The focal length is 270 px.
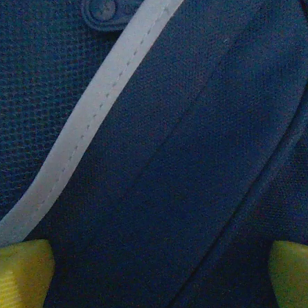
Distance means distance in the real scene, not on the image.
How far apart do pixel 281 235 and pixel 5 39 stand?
114 mm

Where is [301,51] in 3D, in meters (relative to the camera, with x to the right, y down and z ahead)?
(0.052, -0.036, 0.093)

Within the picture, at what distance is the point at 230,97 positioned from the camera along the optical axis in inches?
3.66

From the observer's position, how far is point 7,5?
0.276 ft

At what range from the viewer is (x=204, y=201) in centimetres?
9.3

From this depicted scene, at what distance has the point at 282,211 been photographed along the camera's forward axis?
0.096m

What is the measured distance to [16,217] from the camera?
0.084m

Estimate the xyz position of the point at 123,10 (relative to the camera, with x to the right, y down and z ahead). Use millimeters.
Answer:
(-10, -45, 84)

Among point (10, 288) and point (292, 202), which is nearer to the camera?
point (10, 288)

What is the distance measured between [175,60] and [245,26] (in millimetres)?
28

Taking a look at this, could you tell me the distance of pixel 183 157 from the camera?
93mm

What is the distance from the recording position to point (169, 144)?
9.2 cm

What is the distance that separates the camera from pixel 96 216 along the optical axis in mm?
91

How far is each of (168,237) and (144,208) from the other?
13mm

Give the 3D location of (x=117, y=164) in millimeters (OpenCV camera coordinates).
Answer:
(-12, 3, 89)

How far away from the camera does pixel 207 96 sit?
9.2cm

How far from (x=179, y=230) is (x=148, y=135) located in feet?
0.111

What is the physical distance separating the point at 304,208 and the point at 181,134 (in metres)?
0.053

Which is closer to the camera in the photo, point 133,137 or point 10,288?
point 10,288

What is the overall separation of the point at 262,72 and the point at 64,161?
0.073m
